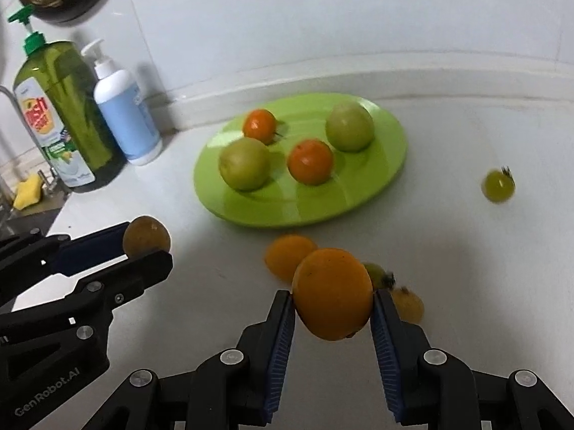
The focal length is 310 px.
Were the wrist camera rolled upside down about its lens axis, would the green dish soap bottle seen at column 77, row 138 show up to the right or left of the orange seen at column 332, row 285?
right
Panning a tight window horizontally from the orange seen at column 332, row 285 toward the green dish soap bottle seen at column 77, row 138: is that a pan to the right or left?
left
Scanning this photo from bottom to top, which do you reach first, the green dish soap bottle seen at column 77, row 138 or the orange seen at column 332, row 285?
the orange
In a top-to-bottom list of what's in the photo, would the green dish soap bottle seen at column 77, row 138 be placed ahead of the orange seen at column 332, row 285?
yes
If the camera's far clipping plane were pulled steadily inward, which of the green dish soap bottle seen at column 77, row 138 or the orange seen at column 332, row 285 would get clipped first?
the green dish soap bottle
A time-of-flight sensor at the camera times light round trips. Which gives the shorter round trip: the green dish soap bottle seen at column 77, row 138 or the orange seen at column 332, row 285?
the orange
